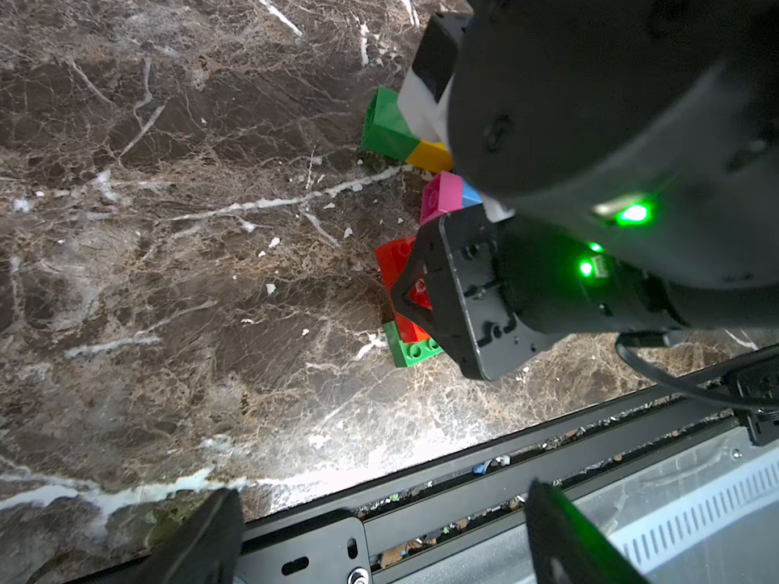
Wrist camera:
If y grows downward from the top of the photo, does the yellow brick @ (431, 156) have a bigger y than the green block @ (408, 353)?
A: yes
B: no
B: no

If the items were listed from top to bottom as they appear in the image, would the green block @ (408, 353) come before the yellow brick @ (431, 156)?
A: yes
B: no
B: no

